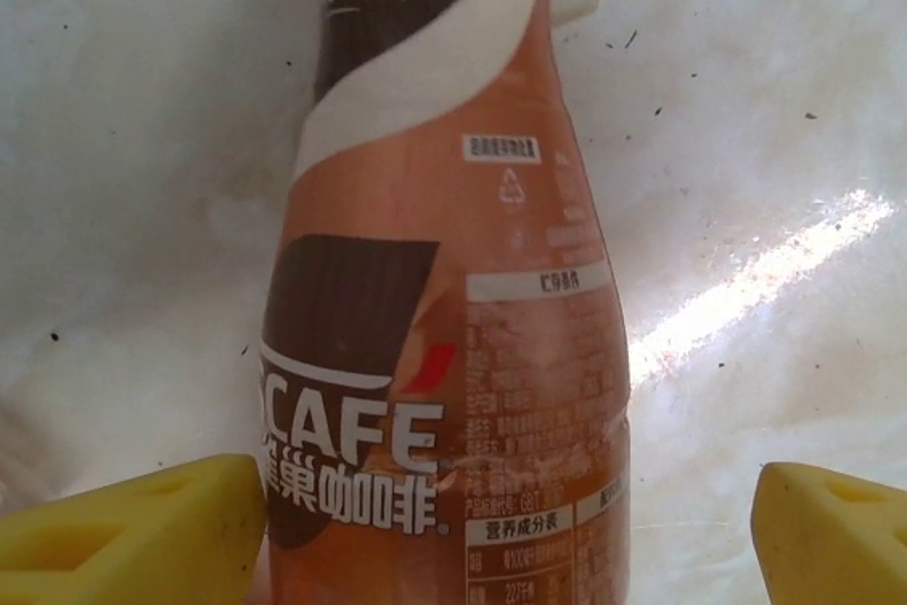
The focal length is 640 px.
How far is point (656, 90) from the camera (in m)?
0.126
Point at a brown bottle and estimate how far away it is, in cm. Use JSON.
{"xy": [443, 319], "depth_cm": 7.7}
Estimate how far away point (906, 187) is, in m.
0.137
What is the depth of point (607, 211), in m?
0.132
